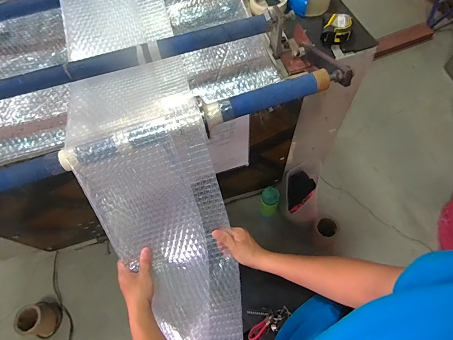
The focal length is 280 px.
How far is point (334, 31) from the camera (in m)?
0.64
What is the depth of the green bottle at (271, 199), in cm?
116.5
